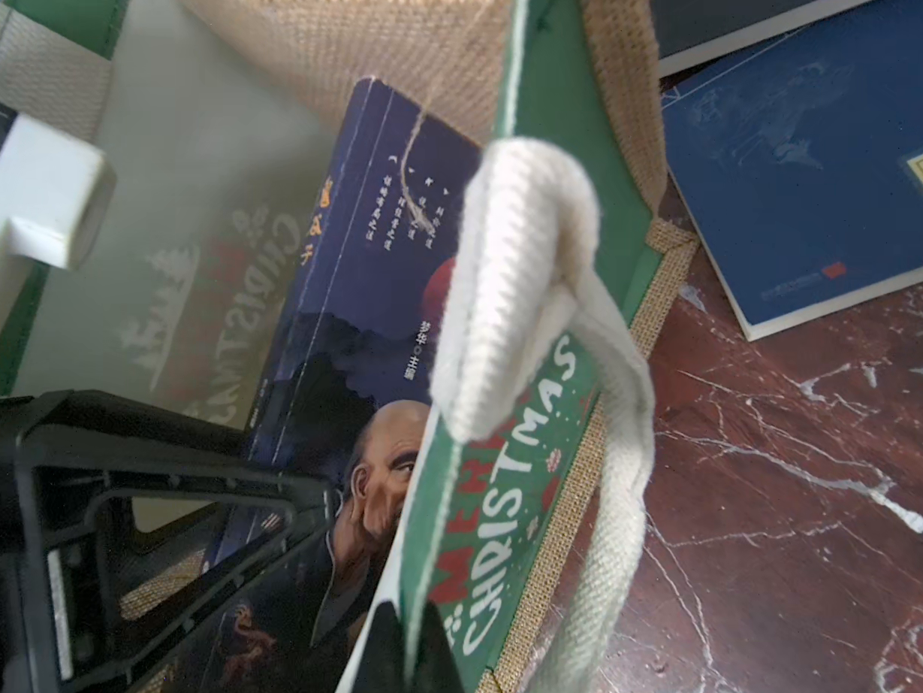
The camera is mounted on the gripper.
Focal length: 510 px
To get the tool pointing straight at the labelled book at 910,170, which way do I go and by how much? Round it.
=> 21 centimeters right, 5 centimeters up
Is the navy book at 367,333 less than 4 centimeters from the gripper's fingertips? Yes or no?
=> No
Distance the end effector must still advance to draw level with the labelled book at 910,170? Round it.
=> Around 16 centimeters
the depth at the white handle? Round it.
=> Around 7 centimeters
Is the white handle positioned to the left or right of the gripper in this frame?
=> Right
